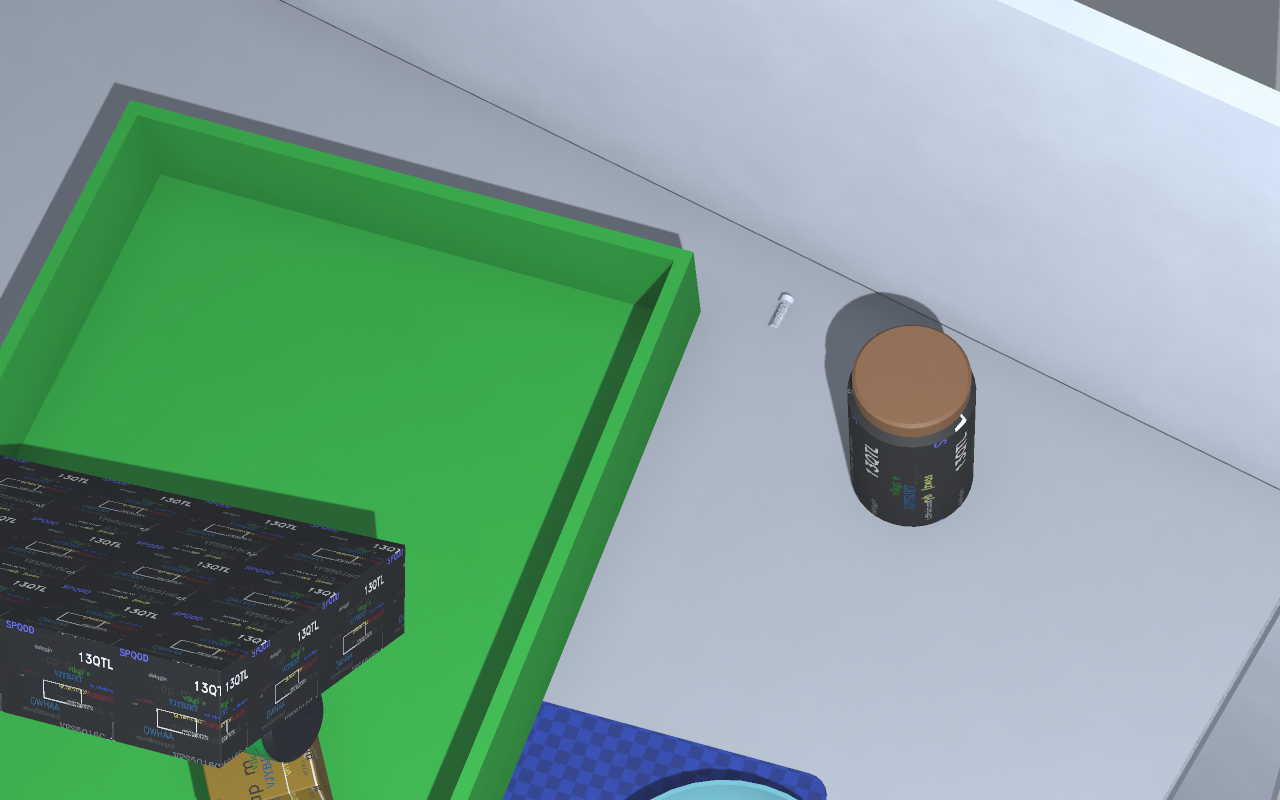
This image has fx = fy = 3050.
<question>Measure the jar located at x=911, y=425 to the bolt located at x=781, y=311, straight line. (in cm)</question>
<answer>21 centimeters.</answer>
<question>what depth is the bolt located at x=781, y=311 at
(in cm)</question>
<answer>200 centimeters.</answer>
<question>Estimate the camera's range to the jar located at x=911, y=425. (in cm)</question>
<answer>181 centimeters.</answer>
